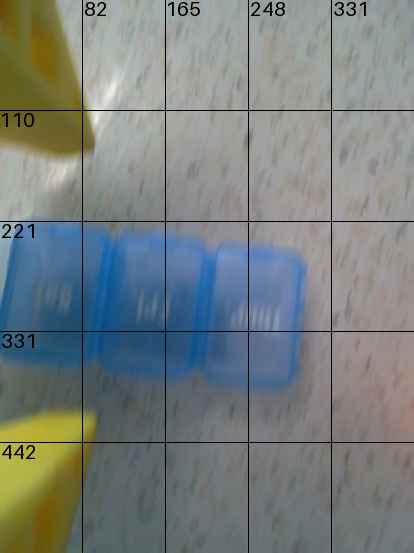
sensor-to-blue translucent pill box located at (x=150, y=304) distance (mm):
98
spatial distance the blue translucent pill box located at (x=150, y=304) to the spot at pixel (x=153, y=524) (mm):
74
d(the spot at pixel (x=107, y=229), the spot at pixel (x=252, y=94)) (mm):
75
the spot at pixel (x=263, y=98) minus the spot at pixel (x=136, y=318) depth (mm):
32
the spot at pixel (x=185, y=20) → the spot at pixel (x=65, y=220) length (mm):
91
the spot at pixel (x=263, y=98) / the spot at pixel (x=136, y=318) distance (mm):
96
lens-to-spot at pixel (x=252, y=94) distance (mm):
129
